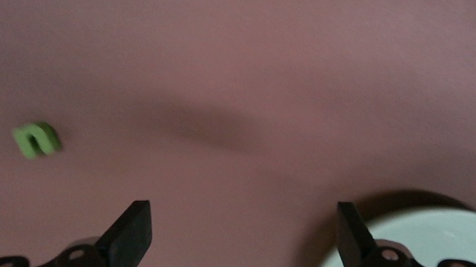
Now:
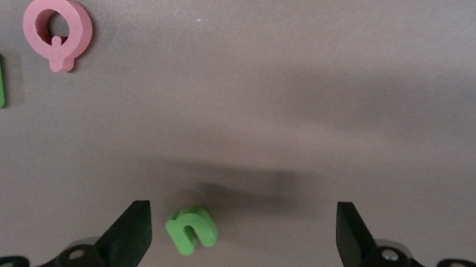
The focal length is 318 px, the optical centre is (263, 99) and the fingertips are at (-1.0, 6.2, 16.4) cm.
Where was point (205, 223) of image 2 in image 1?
[45, 136]
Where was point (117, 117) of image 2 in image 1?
out of view
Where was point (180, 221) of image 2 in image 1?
[24, 130]
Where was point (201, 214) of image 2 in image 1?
[44, 128]
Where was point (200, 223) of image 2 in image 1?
[41, 135]
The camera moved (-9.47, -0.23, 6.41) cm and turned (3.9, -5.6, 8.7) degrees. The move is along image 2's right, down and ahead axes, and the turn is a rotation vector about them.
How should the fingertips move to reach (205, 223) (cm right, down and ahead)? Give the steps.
Same point in image 1: (45, 136)
Lens distortion: small
Without the rotation = (45, 136) rotated by (-3.9, 5.6, -8.7) degrees = (94, 184)
Disparity in x = 94 - 205 = -111 px
Pixels from centre = 94 - 263 = -169 px
Depth = (focal length · move right - pixels from centre · move ahead) / disparity = (318 · (-9.47) - (-169) · 6.41) / (-111) = (-3011.46 - (-1083.29)) / (-111) = -1928.17 / (-111) = 17.4 cm
Right of the camera = (x - centre x) · depth / focal length = (205 - 263) · 17.4 / 318 = -3.2 cm
Down from the camera = (y - centre y) · depth / focal length = (223 - 99) · 17.4 / 318 = 6.8 cm
From the fingertips = (right, down, depth) - fingertips = (-3.2, 6.8, 17.4) - (-1.0, 6.2, 16.4) = (-2.2, 0.6, 1.0) cm
Would the fingertips close on that exact spot? maybe
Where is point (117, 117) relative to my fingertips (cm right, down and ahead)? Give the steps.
Same point in image 1: out of view, so can't triangulate
Depth ≈ 17.7 cm
Right of the camera = (x - centre x) · depth / focal length = (117 - 263) · 17.7 / 318 = -8.1 cm
Down from the camera = (y - centre y) · depth / focal length = (117 - 99) · 17.7 / 318 = 1.0 cm
From the fingertips = (right, down, depth) - fingertips = (-8.1, 1.0, 17.7) - (-1.0, 6.2, 16.4) = (-7.1, -5.2, 1.3) cm
Would the fingertips close on that exact spot? no
